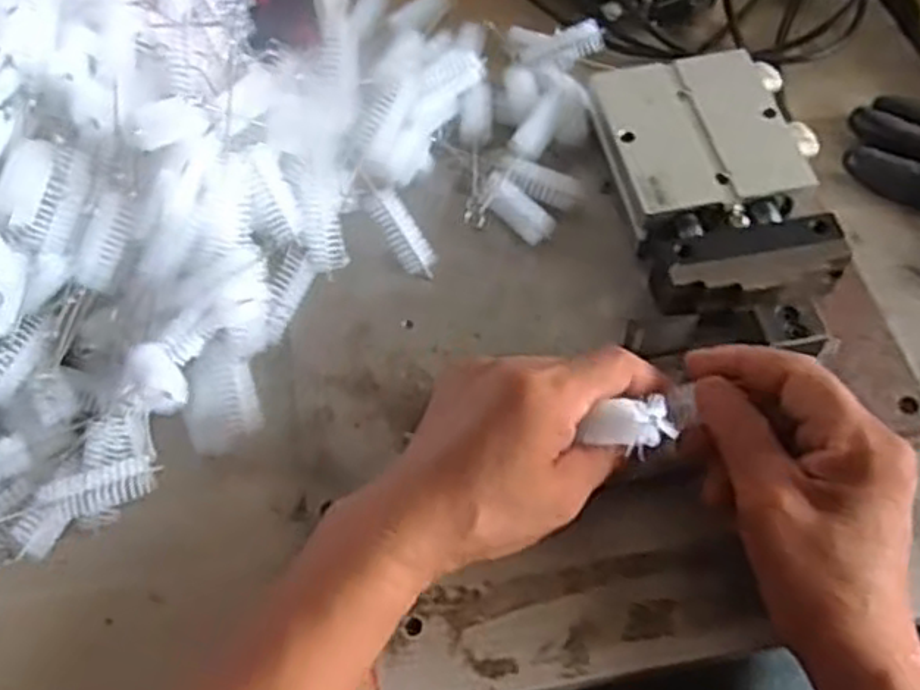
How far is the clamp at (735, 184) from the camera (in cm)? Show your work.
Opposite edges: (720, 51), (720, 342)
Actual size ≈ 16.1 cm
Size in the image = 342 − 51 = 291 px
Focal length ≈ 910 px
Depth = focal length × actual size / size in the image = 910 × 16.1 / 291 = 50.3 cm
